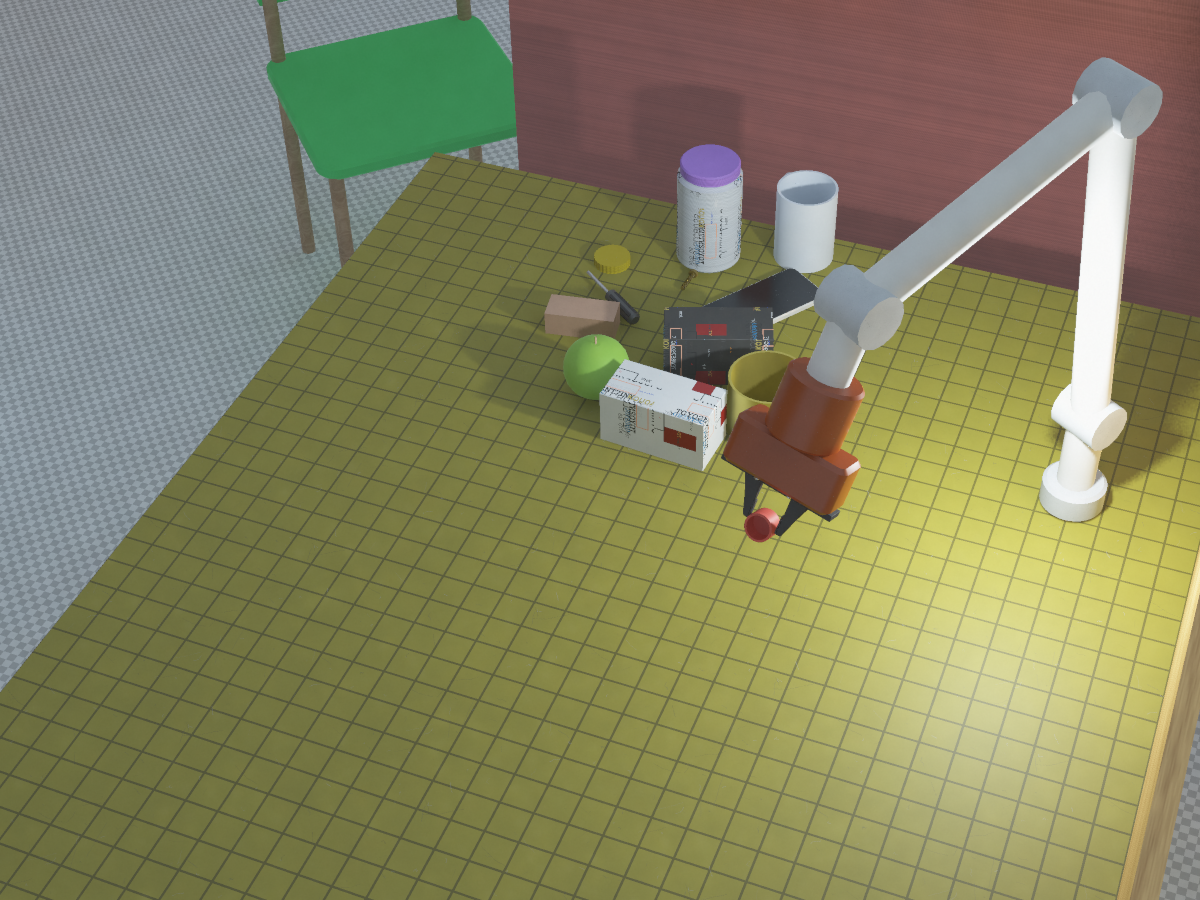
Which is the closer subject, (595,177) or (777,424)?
(777,424)

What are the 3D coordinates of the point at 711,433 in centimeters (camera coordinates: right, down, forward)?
(12.6, -1.9, 211.4)

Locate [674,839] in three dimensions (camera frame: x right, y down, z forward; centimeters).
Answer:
(7.0, 36.6, 176.6)

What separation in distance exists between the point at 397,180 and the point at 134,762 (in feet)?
8.02

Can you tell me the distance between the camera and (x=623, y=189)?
113.99 inches

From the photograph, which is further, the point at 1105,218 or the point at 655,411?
the point at 655,411

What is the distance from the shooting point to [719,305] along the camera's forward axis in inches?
91.74

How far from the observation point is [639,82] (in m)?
2.75

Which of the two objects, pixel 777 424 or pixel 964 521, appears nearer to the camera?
pixel 777 424

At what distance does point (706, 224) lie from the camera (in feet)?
7.65

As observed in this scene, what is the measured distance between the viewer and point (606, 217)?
2483mm

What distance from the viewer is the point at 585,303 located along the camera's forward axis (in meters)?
2.30

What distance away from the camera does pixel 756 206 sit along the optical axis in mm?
2820

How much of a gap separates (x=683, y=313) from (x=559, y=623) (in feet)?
1.48

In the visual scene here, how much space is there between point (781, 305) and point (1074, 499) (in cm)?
47.3

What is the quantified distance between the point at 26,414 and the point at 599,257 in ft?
5.32

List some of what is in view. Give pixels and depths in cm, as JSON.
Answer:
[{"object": "cap", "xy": [761, 524], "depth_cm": 173.5}, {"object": "mug", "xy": [805, 221], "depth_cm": 233.2}]

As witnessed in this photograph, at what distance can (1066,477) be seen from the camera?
2.04m
